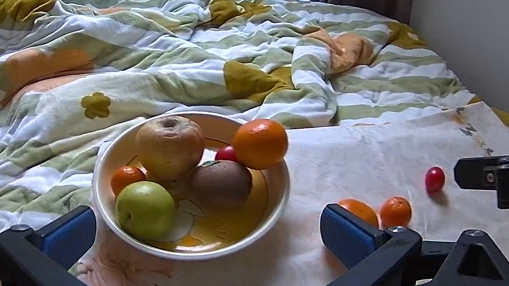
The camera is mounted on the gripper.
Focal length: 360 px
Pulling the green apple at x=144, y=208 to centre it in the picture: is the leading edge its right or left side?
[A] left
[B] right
B
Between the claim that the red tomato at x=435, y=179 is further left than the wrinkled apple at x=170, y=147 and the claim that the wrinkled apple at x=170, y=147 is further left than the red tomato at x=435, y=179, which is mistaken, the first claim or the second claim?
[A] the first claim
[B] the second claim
A
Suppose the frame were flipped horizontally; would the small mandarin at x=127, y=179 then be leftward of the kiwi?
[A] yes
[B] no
B
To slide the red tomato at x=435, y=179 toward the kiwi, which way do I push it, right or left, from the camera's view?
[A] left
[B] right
A
